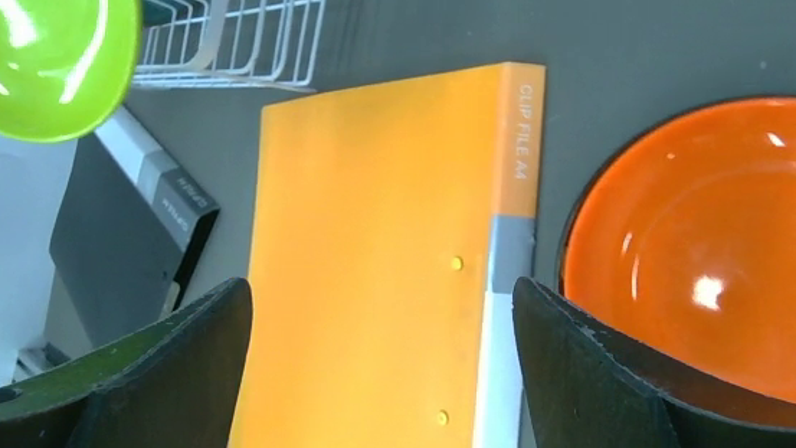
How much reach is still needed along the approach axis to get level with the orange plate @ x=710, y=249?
61 mm
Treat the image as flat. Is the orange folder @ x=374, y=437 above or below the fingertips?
below
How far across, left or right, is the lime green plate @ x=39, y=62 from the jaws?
157 mm to the left
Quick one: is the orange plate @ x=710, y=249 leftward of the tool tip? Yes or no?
no
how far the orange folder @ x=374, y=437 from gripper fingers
231 mm
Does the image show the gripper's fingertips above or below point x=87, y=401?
above
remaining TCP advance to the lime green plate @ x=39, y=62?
135 mm
